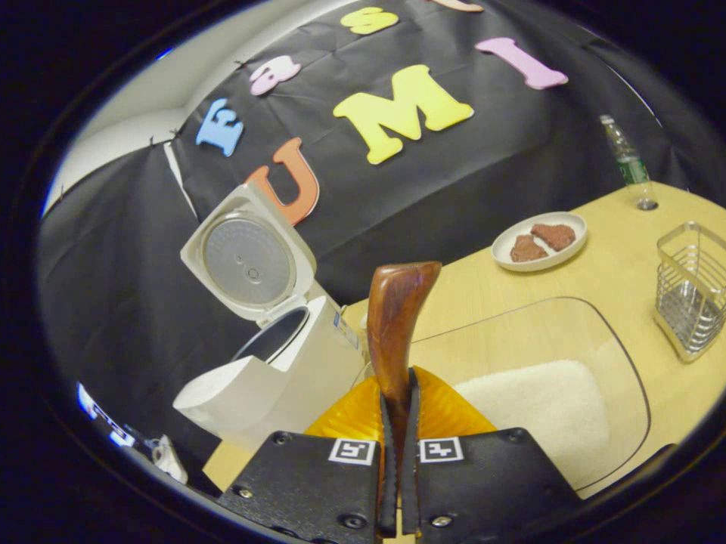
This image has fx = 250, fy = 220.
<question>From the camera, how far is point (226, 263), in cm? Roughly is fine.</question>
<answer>38 centimetres</answer>
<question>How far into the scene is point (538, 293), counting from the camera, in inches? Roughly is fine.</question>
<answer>12 inches</answer>
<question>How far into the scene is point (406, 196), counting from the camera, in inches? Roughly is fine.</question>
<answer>26 inches</answer>
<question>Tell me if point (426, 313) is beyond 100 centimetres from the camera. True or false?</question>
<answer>False</answer>
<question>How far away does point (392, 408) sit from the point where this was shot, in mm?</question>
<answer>97 millimetres</answer>
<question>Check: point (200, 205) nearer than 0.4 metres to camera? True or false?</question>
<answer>False</answer>
